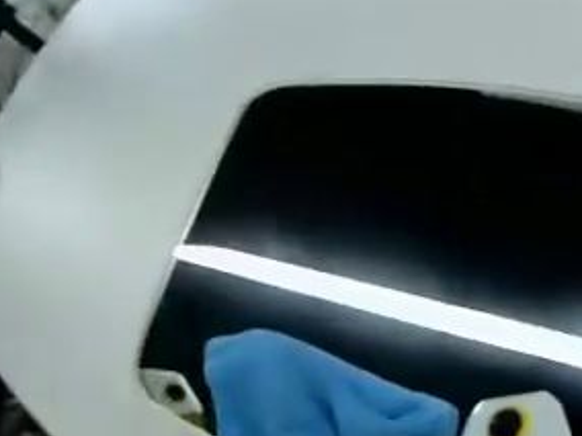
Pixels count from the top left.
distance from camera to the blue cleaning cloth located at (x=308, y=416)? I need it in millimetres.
That's 102 millimetres.

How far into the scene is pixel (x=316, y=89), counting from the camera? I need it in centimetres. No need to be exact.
Approximately 20 centimetres.

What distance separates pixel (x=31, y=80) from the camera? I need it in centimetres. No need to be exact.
Looks like 51 centimetres.

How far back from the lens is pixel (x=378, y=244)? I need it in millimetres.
148 millimetres from the camera.

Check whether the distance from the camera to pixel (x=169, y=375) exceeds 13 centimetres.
Yes.

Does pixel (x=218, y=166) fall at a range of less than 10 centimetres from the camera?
No.

